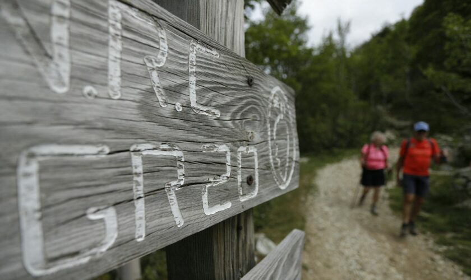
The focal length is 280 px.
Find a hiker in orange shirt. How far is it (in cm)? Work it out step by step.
Location: (415, 173)
Opposite edges: (404, 236), (423, 121)
Apparent size = sqrt((423 - 404)^2 + (236 - 121)^2) = 117 px
Real size: about 176.0 cm
Depth = focal length * real size / apparent size = 280 * 176.0 / 117 = 421.2 cm
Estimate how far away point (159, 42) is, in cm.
125.8
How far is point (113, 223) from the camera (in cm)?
115.6
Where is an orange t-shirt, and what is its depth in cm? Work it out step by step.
Location: (418, 155)
Opposite edges: (405, 173), (431, 138)
Apparent size = sqrt((431 - 405)^2 + (173 - 138)^2) = 44 px
Real size: about 64.8 cm
Depth = focal length * real size / apparent size = 280 * 64.8 / 44 = 412.4 cm
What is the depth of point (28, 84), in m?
1.066
